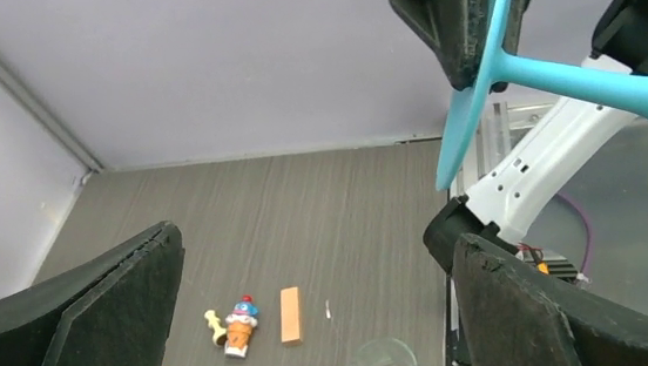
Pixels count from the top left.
Q1. Along the viewing direction, how far away is the surface at (628,52)? No need to be exact. Reply in plain English.
A1. Somewhere near 18 inches.

Q2. Along the viewing direction, how far away is the surface at (101,225)? No need to be exact. Reply in plain English.
A2. Somewhere near 36 inches.

Q3. Along the viewing direction, how far away is the surface at (45,106)? No need to be exact. Reply in plain English.
A3. Somewhere near 37 inches.

